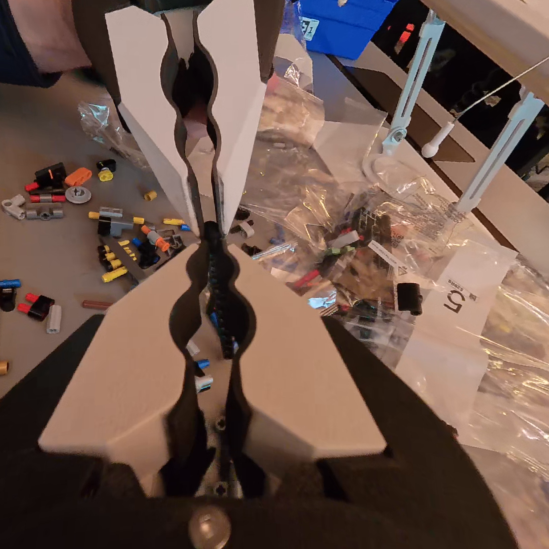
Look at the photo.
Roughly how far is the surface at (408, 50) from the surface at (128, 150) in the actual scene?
275.4 cm
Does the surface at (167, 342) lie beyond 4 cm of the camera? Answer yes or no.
Yes
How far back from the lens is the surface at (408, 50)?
252.2 cm
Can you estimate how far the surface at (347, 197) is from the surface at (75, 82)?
30.1 cm
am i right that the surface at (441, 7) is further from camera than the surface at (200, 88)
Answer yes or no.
Yes
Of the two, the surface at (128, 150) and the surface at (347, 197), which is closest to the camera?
The surface at (128, 150)
